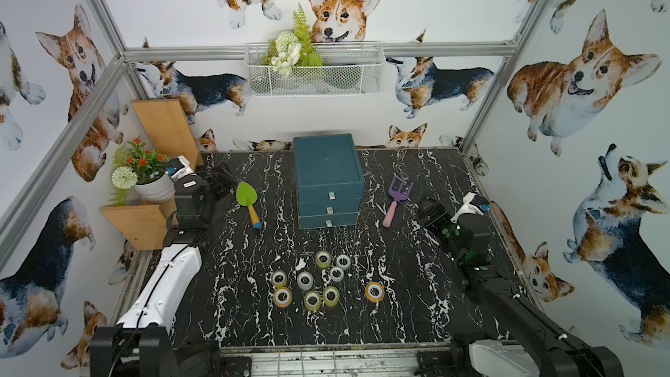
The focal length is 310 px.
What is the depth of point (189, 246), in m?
0.578
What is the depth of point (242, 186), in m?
1.117
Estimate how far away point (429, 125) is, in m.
1.215
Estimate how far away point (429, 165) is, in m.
1.203
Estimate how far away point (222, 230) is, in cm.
101.2
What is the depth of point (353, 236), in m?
1.001
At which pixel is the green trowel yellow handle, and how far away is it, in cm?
(246, 195), 110.3 cm
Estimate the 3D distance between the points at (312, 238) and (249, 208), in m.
0.238
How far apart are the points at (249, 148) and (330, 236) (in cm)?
51.6
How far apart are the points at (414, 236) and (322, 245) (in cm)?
29.9
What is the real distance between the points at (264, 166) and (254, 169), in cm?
3.9
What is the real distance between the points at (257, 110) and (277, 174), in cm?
24.8
